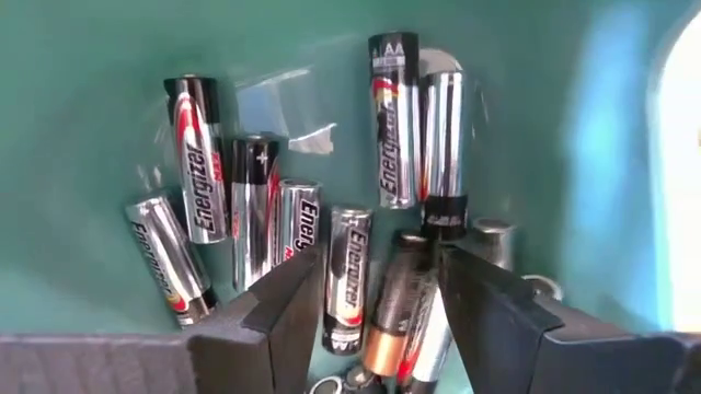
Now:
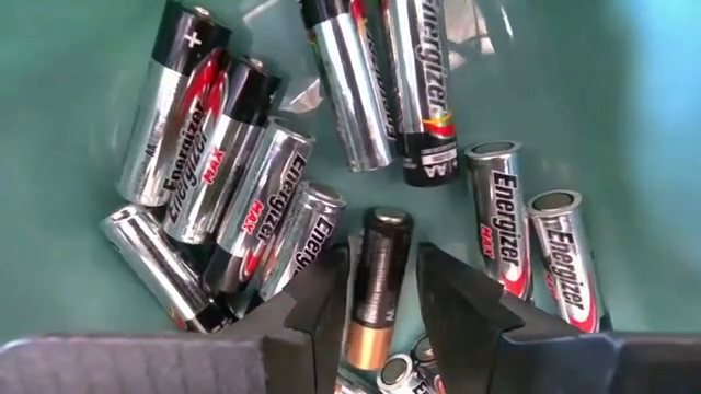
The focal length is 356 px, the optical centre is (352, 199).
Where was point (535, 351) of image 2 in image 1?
on the gripper
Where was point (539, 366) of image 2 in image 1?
on the gripper
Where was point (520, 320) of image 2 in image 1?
on the gripper
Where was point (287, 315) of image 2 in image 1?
on the gripper
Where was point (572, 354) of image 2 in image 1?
on the gripper
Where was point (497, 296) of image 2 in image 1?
on the gripper
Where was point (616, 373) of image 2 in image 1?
on the gripper
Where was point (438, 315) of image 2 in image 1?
on the gripper
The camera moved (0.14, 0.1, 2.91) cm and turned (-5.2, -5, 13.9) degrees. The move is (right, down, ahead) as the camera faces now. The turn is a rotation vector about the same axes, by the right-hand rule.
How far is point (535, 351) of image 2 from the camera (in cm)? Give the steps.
Match in image 1: it moves with the camera, so can't triangulate
Depth ≈ 5.0 cm
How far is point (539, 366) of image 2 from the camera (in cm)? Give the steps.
Match in image 1: it moves with the camera, so can't triangulate
Depth ≈ 4.9 cm
